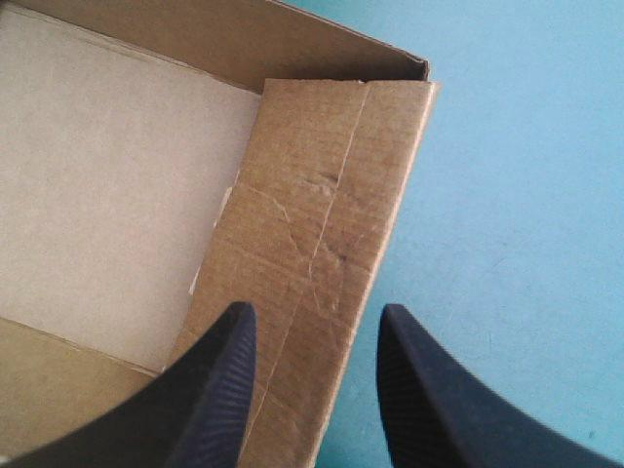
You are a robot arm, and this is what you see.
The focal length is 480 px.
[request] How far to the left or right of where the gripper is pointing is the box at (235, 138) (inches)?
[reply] Left: 1.8 inches
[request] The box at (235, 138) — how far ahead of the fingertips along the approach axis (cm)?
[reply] 17.6 centimetres
